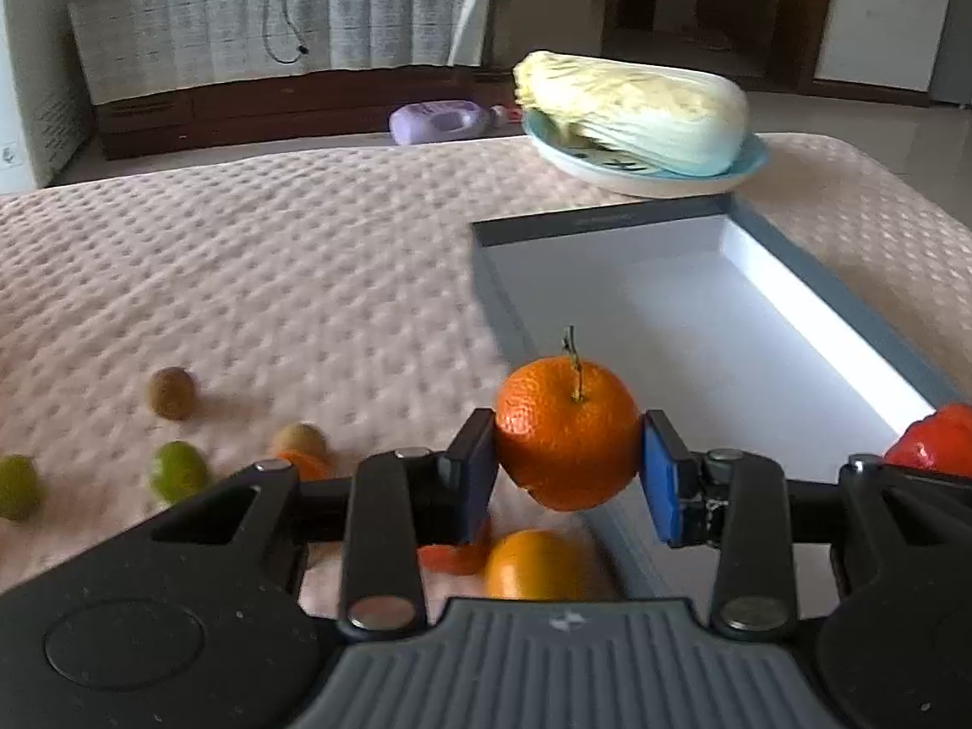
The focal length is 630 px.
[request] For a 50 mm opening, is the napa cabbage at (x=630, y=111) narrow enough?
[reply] No
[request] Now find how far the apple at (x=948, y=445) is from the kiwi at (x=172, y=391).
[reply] Close to 29.3 cm.
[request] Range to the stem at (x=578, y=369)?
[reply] About 15.0 cm.
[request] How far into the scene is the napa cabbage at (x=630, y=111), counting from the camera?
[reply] The depth is 47.8 cm.
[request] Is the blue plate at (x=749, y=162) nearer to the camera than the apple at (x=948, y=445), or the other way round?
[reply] Going with the apple.
